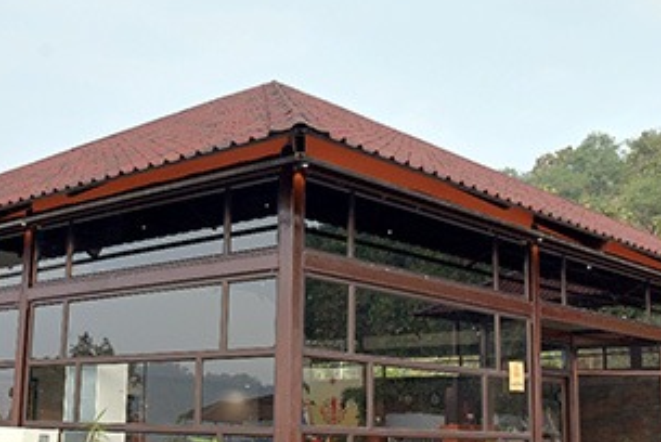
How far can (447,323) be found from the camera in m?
8.18

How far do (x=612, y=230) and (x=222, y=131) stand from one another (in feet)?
16.2

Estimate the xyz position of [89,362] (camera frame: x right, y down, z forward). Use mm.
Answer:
(-2042, 1204, 8081)

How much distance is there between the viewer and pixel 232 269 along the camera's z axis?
23.5ft

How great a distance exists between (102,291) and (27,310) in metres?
1.15

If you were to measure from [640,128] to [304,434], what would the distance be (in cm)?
6494

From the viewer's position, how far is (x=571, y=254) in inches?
387

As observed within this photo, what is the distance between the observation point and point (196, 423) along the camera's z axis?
7116 millimetres

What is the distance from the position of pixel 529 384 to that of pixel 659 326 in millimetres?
3422

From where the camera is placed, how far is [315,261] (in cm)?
701

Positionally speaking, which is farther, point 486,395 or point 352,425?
point 486,395

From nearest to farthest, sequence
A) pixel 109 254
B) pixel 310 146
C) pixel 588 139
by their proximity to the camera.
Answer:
pixel 310 146 < pixel 109 254 < pixel 588 139

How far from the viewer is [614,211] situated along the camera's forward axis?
4172 centimetres

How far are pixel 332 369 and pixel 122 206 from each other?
2.34m

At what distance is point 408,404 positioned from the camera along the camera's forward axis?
7566 mm

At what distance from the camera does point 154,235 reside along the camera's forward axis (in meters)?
7.88

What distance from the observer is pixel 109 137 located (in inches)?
445

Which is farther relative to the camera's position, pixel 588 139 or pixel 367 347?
pixel 588 139

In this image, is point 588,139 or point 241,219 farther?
point 588,139

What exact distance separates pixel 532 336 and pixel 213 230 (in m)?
3.36

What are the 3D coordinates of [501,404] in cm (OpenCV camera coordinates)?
(149, 160, 854)

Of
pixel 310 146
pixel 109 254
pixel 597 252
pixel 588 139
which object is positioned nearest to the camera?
pixel 310 146

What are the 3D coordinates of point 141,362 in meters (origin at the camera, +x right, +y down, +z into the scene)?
(-1.51, 1.13, 7.64)
